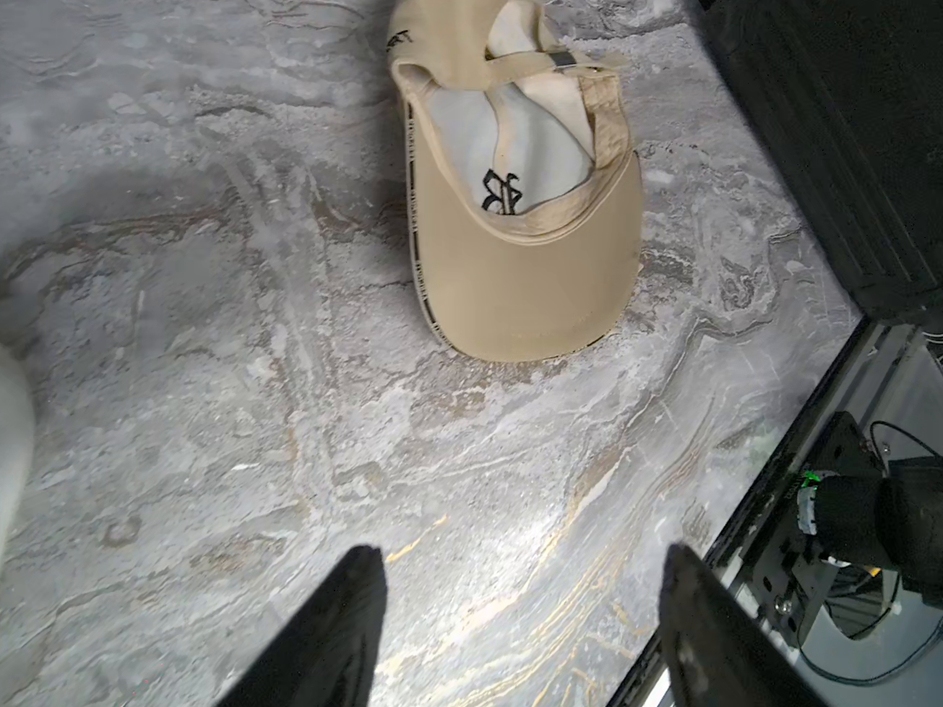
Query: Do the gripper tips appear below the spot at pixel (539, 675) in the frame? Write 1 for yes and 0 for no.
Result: 0
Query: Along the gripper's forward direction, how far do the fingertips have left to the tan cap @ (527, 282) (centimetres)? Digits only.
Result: 23.6
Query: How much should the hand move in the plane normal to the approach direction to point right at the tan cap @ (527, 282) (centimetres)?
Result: 0.2 right / 5.0 down
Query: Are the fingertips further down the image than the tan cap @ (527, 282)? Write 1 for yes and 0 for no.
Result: 1
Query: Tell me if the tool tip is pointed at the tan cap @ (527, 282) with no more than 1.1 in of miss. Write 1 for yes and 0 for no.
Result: 0
